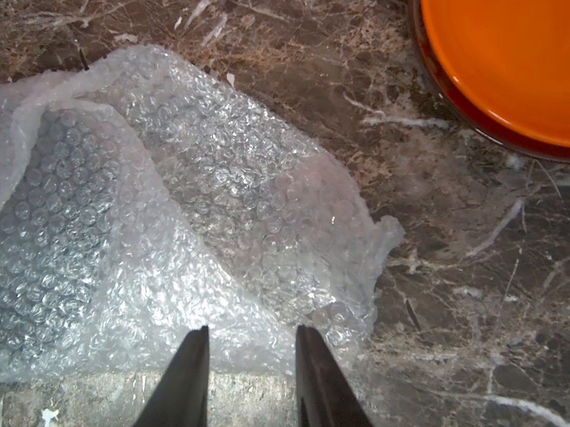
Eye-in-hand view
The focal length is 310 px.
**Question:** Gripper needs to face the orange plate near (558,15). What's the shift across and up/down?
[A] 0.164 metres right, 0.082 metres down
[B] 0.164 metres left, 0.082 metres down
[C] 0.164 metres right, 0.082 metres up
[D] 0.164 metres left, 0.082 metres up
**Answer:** [C] 0.164 metres right, 0.082 metres up

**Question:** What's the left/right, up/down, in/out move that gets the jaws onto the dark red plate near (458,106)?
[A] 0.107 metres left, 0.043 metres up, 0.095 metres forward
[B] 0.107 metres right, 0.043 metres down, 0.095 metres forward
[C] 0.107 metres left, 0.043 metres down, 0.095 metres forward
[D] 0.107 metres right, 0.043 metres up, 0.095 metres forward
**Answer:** [D] 0.107 metres right, 0.043 metres up, 0.095 metres forward

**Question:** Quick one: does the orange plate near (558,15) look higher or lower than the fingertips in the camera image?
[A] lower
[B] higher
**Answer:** [B] higher

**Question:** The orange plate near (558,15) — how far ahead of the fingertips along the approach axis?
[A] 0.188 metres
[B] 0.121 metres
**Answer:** [B] 0.121 metres

